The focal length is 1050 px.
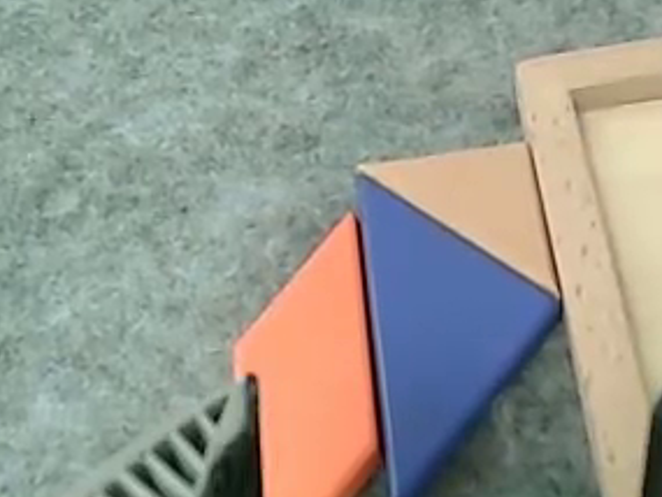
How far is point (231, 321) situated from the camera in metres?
0.204

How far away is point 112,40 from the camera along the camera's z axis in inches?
9.70

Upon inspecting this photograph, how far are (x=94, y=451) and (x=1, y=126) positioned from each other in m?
0.084

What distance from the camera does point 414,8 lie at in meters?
0.234

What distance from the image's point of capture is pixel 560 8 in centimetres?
22.6

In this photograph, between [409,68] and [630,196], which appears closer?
[630,196]

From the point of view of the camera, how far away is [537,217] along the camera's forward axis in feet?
0.647

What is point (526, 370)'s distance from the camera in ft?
0.612

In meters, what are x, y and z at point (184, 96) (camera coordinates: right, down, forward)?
(-0.033, -0.034, 0.234)

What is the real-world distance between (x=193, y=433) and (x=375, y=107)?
0.120 meters

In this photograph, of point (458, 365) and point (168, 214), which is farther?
point (168, 214)

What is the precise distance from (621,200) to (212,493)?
0.118m

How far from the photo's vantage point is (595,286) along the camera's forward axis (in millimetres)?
191

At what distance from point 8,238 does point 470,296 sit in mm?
101

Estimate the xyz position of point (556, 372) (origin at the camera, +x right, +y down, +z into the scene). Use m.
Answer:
(0.040, 0.022, 0.186)

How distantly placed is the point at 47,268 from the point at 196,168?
0.120 feet

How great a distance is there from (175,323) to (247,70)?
0.205ft

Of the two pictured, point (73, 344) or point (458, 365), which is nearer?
point (458, 365)

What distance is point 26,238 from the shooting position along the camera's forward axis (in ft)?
0.729

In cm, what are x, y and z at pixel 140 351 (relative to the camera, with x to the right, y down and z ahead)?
(-3.7, 2.0, 20.4)

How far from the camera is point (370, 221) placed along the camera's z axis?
19.0cm
